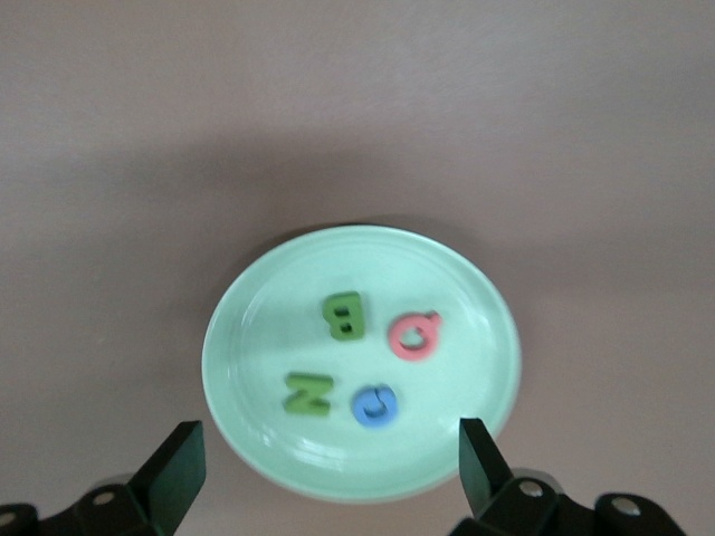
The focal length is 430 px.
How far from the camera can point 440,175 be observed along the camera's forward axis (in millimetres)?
256

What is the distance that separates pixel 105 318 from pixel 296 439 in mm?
153

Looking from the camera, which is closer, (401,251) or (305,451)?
(401,251)

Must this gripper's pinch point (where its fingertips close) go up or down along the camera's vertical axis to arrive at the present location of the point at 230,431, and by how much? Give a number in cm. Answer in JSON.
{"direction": "down", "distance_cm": 4.6}

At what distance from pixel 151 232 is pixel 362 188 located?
13.3cm

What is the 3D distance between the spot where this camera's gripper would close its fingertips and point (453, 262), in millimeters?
127

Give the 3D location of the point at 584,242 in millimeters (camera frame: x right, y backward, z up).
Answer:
(141, -271, 17)

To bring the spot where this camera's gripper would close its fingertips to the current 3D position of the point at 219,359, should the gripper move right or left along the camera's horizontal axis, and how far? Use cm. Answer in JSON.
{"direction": "left", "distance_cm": 7.7}

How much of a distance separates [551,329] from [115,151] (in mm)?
295

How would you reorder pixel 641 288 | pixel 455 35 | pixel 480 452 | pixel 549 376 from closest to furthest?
pixel 480 452 < pixel 455 35 < pixel 641 288 < pixel 549 376

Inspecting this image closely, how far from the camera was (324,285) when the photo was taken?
0.894ft

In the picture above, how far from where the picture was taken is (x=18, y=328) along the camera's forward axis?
285mm

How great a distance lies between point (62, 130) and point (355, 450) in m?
0.278

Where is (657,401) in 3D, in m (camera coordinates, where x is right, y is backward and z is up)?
(0.215, -0.309, -0.095)

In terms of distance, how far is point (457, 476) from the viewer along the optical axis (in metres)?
0.329

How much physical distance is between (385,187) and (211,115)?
107 mm

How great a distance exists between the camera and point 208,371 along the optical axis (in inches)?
10.44

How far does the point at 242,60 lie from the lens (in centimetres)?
23.5

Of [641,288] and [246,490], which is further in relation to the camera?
[246,490]

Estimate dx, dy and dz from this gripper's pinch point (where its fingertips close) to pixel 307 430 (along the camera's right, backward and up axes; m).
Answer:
(-0.026, -0.144, -0.055)

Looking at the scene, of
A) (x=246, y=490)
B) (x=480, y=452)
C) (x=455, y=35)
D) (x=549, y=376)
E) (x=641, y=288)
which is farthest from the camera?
(x=246, y=490)

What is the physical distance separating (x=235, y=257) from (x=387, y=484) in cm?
19.0

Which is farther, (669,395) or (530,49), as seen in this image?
(669,395)

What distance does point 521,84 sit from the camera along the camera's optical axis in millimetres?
240

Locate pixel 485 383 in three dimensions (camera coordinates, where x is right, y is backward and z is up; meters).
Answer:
(0.084, -0.290, -0.076)

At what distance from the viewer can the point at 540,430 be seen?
0.317 metres

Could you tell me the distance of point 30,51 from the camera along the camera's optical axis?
0.760 feet
